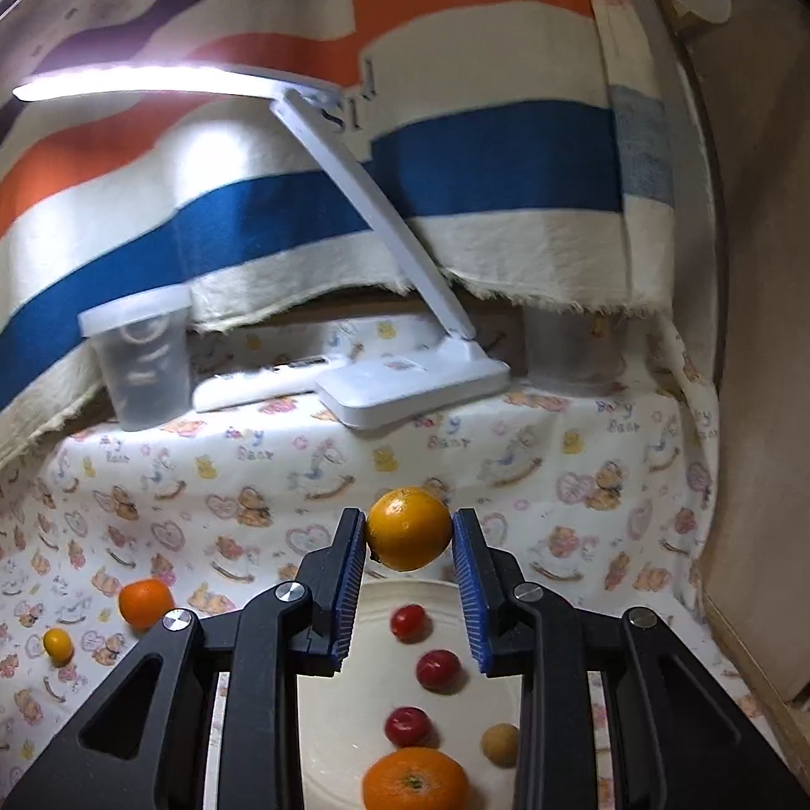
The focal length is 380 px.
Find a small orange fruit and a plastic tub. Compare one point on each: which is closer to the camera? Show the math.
Small orange fruit: at (410, 527), depth: about 11.4 cm
Plastic tub: at (136, 333), depth: about 23.1 cm
Depths: 11.4 < 23.1
Closer: small orange fruit
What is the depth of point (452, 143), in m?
0.174
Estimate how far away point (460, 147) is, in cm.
17.3
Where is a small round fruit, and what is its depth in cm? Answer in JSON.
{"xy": [407, 726], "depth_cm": 15.4}
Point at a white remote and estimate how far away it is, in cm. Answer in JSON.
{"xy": [289, 378], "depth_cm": 29.5}
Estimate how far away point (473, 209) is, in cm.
19.1
